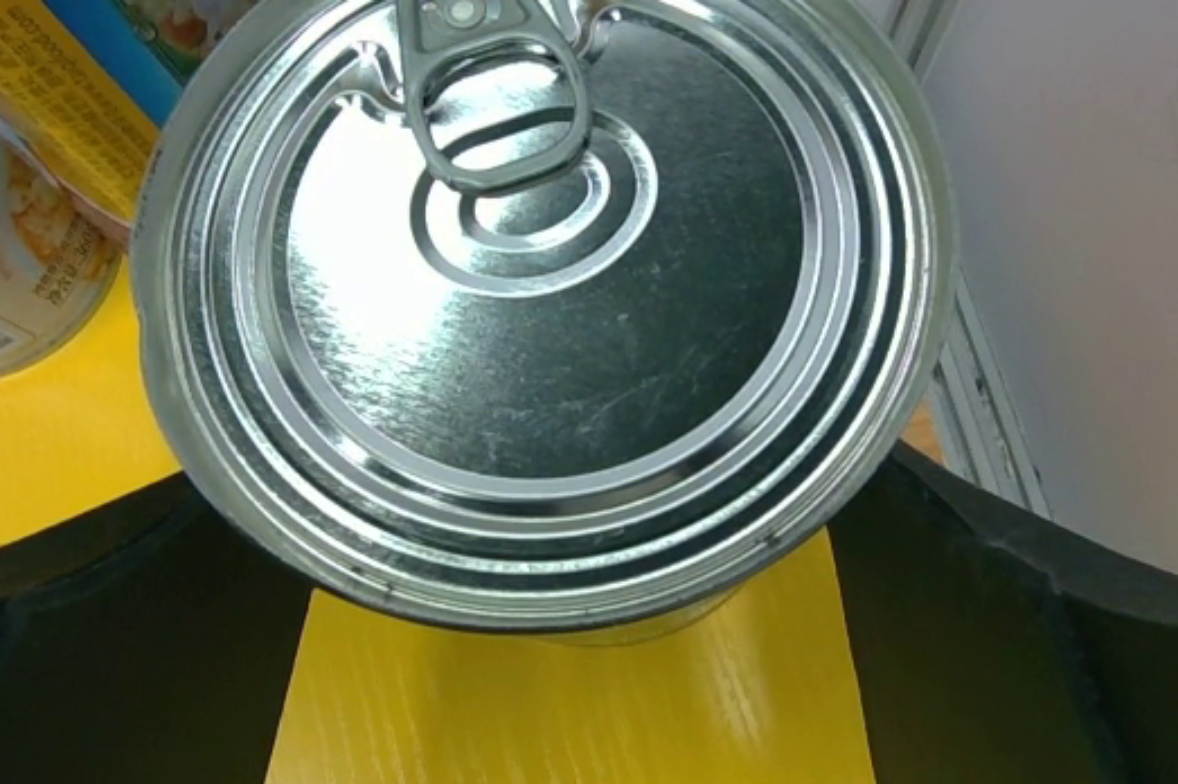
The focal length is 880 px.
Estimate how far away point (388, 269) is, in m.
0.088
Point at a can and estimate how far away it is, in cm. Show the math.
Position in the image: (546, 230)
Opposite edges: (141, 310), (948, 212)
Apparent size = √((948 - 141)² + (310 - 212)²) = 813 px
Real size ≈ 8.0 cm
Depth = focal length × real size / apparent size = 880 × 8.0 / 813 = 8.7 cm
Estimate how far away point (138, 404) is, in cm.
20.1
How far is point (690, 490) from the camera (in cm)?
8.0
